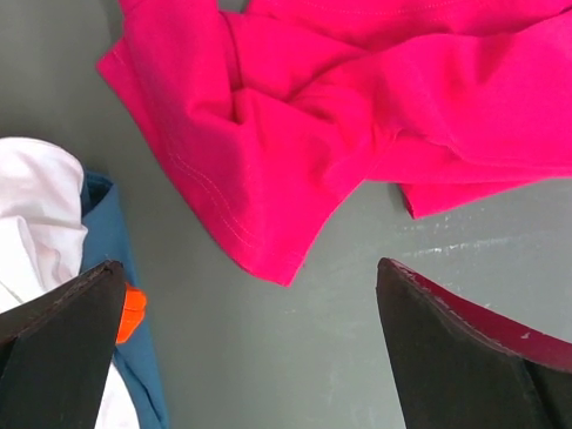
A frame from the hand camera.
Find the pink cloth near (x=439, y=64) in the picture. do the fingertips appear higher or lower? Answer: lower
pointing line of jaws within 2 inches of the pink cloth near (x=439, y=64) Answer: nope
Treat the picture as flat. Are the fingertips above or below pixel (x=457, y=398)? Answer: above
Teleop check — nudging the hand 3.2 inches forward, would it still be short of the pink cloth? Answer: yep
